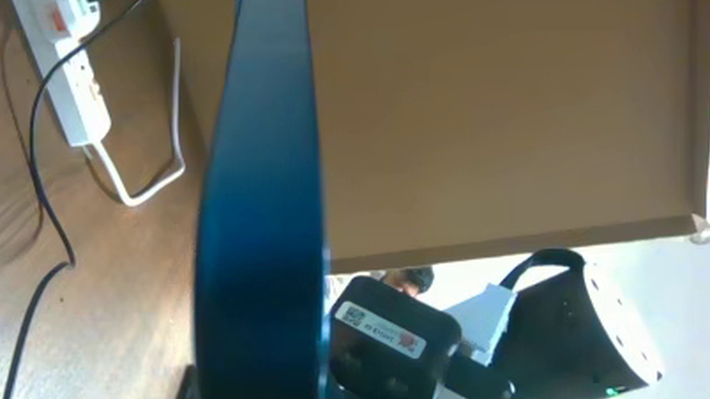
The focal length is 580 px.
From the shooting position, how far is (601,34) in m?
0.861

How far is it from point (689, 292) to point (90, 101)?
2.864 metres

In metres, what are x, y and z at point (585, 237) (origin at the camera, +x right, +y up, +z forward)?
(0.370, -0.061, 0.988)

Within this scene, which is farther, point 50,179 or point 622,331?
point 50,179

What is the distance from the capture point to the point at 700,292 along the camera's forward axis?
2760 mm

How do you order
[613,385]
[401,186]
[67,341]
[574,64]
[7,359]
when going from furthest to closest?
[401,186] → [574,64] → [67,341] → [7,359] → [613,385]

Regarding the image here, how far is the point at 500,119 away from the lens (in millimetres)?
913

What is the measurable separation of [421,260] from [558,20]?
17.04 inches

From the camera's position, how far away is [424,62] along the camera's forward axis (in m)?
0.878

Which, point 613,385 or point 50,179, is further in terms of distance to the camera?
point 50,179

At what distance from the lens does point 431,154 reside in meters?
0.939

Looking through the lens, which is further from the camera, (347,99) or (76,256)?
(347,99)

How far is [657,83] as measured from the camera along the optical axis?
0.889 m

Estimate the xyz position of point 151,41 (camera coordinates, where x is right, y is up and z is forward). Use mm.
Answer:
(-295, 229, 792)

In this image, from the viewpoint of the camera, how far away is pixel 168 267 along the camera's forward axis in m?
0.720

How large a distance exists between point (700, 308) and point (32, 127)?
2.987 metres

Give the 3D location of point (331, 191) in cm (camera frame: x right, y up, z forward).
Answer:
(-4.3, 1.4, 97.1)

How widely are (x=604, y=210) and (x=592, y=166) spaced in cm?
8.1

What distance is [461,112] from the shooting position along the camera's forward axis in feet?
2.985

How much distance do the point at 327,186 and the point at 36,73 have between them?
543mm

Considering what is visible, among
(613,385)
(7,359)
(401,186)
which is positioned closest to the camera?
(613,385)

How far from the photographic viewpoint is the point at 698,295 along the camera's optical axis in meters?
2.766

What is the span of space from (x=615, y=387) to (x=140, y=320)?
1.659 feet
